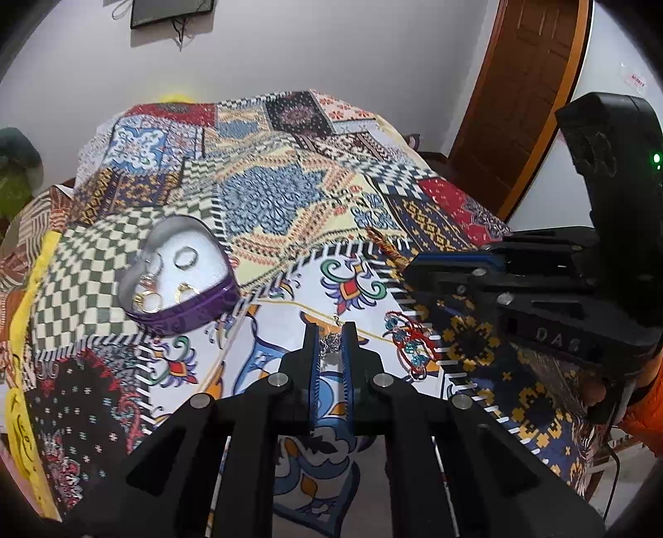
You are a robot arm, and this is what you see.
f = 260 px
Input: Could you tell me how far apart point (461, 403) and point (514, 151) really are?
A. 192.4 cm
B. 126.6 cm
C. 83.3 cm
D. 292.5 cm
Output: A
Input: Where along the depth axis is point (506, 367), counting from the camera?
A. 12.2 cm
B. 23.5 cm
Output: A
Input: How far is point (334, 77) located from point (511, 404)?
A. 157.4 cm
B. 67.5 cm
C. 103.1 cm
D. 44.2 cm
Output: A
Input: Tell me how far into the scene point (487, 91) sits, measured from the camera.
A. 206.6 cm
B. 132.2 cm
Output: B
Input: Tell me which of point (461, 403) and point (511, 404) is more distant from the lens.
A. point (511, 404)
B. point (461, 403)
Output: A
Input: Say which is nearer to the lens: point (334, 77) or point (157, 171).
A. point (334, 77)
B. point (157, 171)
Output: B
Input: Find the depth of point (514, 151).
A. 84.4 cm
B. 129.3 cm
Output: B
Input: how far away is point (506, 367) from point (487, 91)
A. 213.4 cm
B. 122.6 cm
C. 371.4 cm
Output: A
